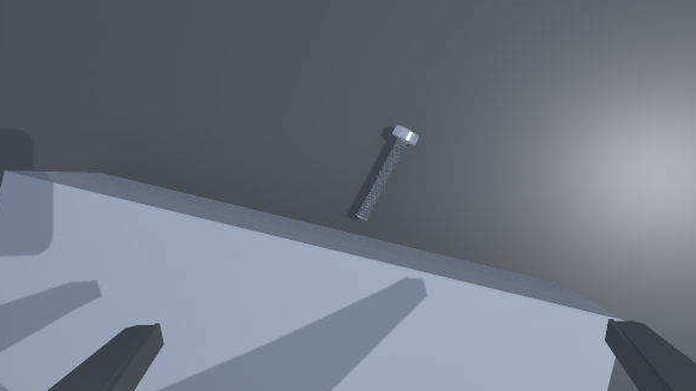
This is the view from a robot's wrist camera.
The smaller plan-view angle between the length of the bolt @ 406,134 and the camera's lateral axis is 62°.
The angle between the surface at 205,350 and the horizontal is 0°.
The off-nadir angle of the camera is 5°.
